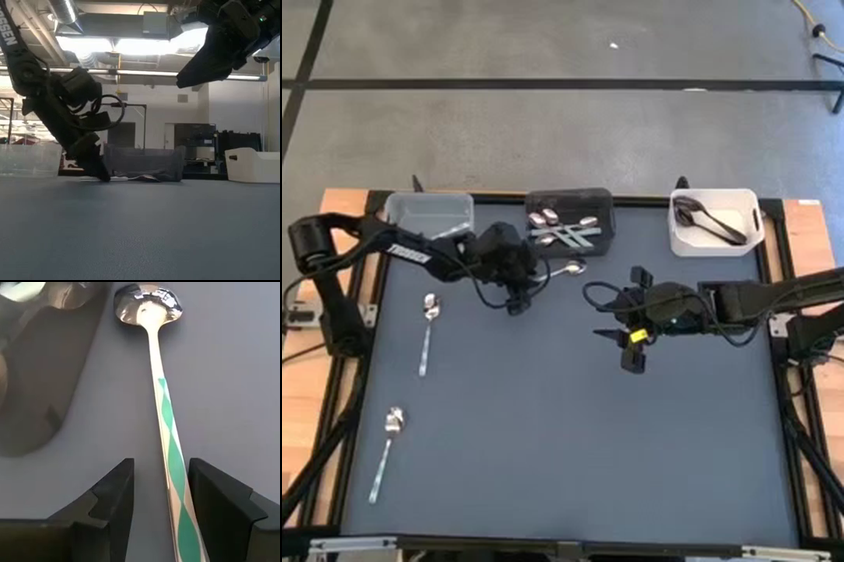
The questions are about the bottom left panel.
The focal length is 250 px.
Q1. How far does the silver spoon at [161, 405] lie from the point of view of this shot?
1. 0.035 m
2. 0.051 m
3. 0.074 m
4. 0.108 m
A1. 4

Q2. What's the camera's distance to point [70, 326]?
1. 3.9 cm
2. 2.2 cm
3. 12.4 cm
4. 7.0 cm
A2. 3

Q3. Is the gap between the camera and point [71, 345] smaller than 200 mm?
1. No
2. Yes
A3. 2

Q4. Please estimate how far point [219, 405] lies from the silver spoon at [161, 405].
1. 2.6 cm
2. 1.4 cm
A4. 1

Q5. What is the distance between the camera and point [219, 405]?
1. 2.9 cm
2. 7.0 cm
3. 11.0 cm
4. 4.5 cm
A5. 3

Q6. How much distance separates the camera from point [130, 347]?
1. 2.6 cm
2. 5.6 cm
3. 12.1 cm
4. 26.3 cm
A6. 3

